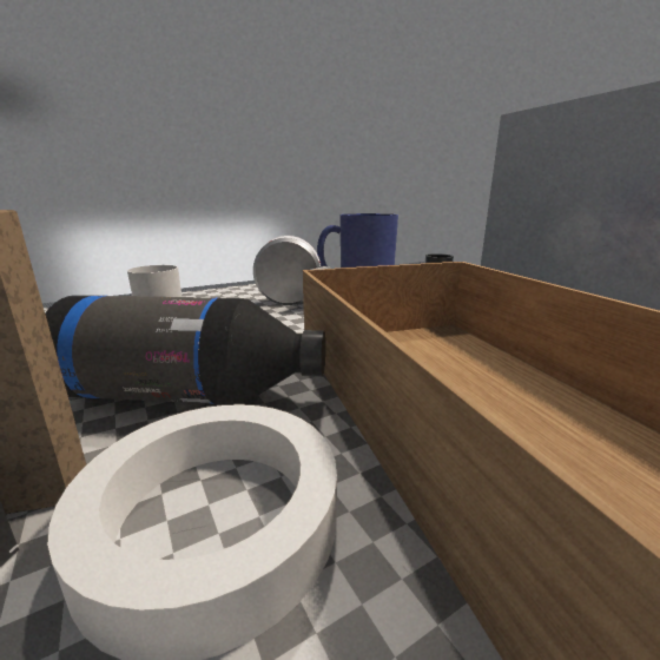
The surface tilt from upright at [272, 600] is 0 degrees.
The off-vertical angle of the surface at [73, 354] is 15 degrees.
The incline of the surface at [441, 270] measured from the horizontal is 90 degrees.
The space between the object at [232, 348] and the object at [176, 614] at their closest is 17 millimetres.
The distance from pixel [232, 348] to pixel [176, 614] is 128 millimetres.
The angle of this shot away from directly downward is 70 degrees.
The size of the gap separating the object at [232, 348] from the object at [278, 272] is 190 millimetres.
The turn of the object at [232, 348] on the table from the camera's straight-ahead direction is 85 degrees.
